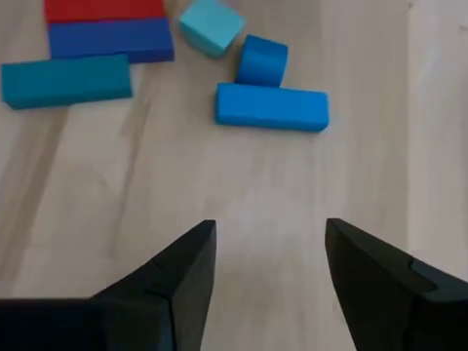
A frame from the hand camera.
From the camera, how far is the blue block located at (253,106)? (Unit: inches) 8.1 in.
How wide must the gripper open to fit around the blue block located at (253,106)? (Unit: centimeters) 2.6 cm.
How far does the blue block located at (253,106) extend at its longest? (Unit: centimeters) 7.5 cm.
